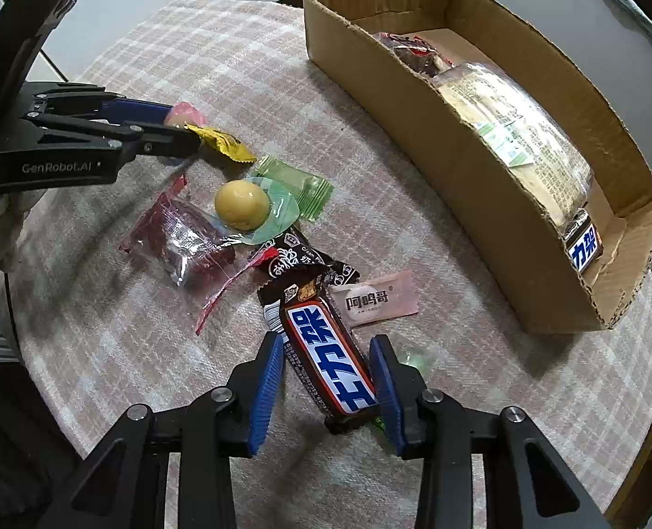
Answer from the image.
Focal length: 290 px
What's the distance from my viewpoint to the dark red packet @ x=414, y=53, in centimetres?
Roughly 13.2 cm

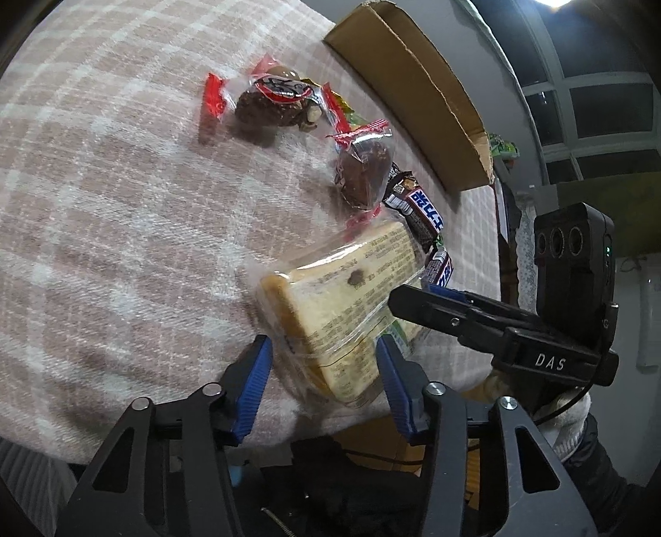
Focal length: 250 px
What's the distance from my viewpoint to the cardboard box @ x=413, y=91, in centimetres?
Roughly 19.6 cm

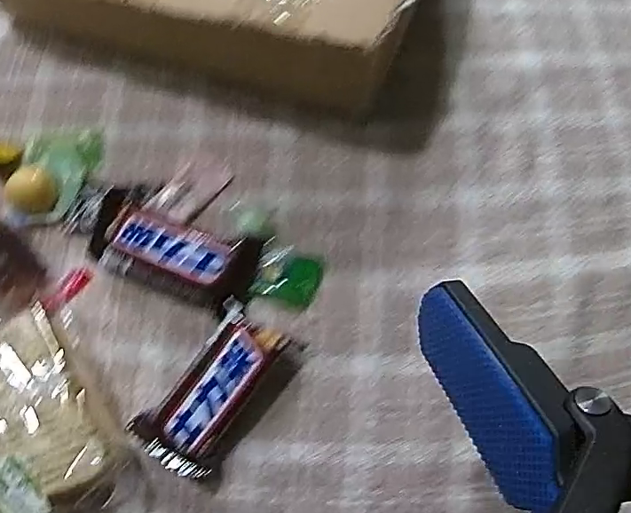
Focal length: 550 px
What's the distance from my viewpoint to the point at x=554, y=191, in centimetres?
Roughly 25.8 cm

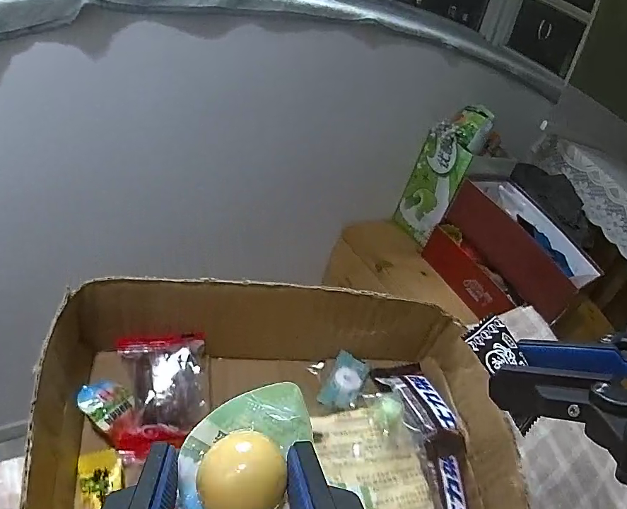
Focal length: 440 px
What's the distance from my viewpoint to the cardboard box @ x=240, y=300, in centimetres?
Roughly 25.9 cm

